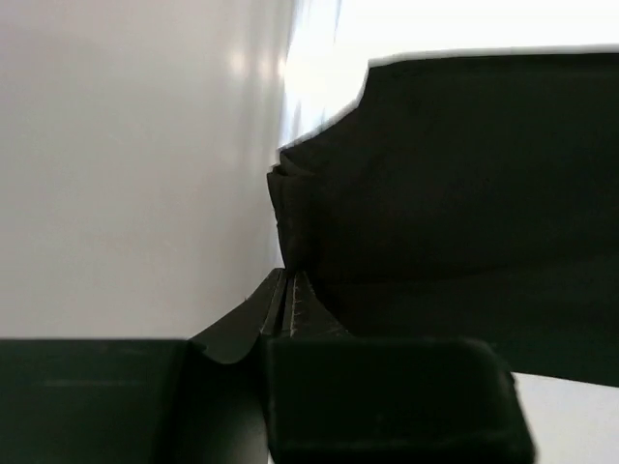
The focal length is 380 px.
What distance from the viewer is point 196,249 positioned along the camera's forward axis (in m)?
0.392

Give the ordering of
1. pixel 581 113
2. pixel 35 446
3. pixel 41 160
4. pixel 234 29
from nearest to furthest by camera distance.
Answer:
1. pixel 35 446
2. pixel 581 113
3. pixel 41 160
4. pixel 234 29

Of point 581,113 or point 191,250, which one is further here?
point 191,250

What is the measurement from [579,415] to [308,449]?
0.415 m

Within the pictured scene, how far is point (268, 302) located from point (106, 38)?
29.5cm

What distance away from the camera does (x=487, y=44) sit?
12.30 inches

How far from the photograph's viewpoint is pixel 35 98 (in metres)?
0.272

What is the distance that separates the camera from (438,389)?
3.2 cm

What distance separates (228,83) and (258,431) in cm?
36.4

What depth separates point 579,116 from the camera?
0.612 feet

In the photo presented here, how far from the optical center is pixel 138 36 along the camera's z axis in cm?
31.1

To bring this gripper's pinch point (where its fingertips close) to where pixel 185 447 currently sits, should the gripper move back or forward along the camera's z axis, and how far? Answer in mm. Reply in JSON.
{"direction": "back", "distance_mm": 111}

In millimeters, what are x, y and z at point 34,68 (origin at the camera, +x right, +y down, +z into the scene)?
(-191, -119, 268)

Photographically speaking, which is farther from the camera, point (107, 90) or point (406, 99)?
point (107, 90)

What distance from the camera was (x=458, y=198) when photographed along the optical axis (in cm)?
21.0

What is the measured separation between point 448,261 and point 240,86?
27.2cm

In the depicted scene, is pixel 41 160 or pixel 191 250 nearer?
pixel 41 160

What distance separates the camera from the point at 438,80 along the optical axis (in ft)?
0.655

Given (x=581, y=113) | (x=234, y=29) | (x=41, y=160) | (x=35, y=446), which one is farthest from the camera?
(x=234, y=29)

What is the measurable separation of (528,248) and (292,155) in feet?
0.472

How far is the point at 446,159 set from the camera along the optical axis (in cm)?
20.7

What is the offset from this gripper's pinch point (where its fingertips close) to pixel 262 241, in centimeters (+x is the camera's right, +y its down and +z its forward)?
(-4.1, -1.0, 29.3)

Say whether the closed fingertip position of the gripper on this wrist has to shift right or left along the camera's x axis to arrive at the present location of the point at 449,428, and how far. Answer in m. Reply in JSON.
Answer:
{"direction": "right", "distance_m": 0.017}

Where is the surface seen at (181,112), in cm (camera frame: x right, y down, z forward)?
(-11.2, -11.4, 35.0)

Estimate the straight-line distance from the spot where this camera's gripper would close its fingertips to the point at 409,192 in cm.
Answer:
9.9

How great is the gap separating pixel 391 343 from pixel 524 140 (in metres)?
0.203

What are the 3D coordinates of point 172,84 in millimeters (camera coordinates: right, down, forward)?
(-116, -136, 339)
